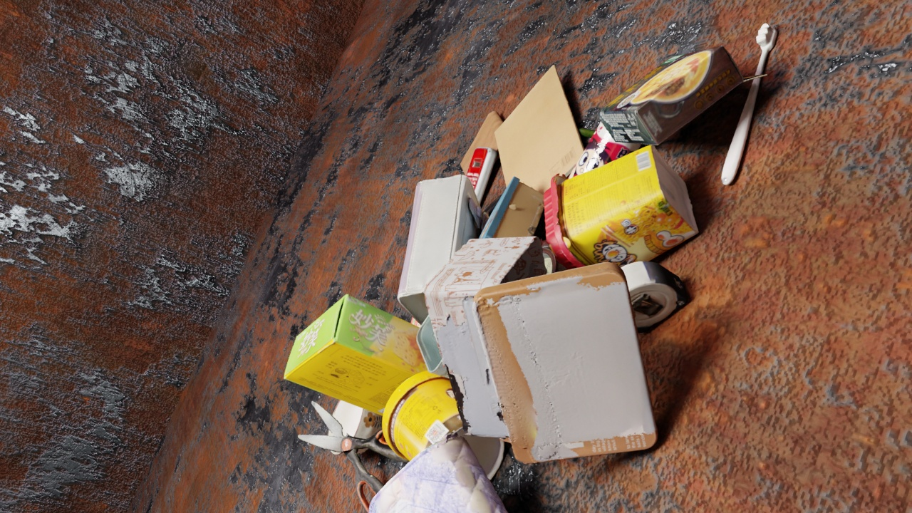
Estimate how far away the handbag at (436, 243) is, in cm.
91.9
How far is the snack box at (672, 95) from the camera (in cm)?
66.4
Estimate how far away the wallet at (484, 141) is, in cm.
112.3
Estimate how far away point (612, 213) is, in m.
0.618
